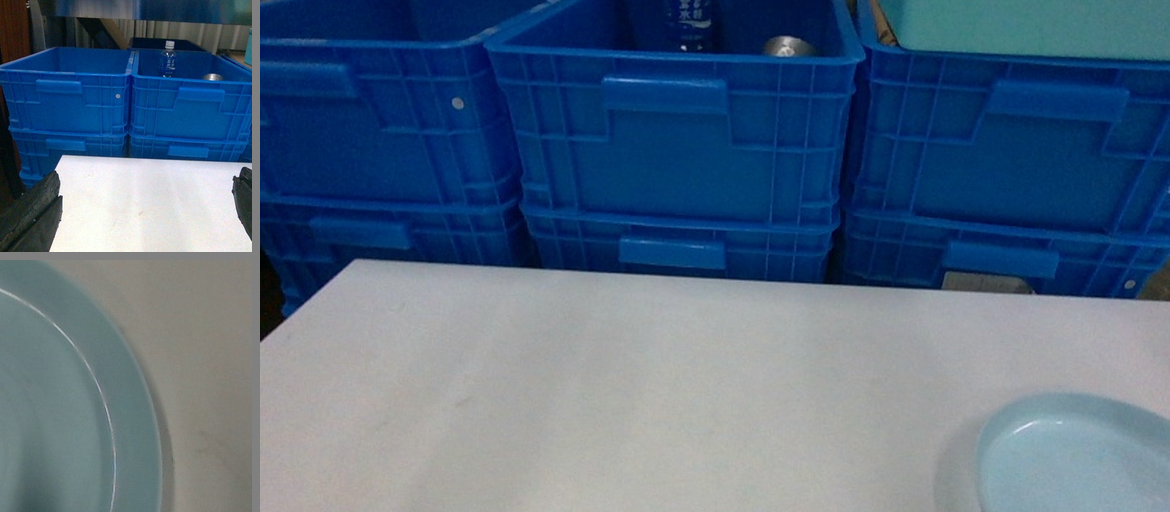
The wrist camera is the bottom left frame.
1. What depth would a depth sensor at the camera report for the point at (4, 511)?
Somewhere near 152 millimetres.
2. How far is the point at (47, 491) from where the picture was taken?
Looks like 157 millimetres.
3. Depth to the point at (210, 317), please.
Around 193 millimetres.
